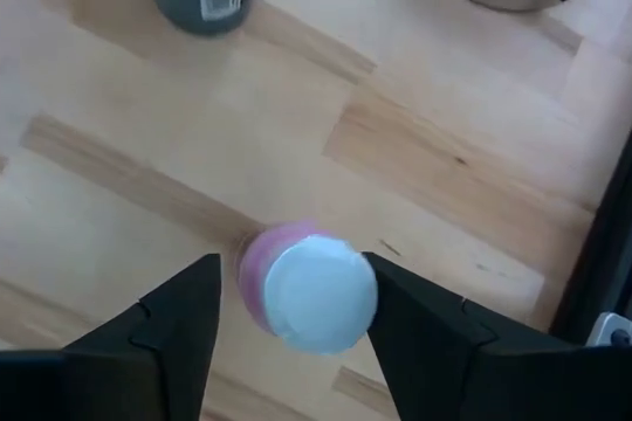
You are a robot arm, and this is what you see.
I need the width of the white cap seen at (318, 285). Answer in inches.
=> 1.0
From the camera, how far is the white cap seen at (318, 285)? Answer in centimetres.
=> 8.4
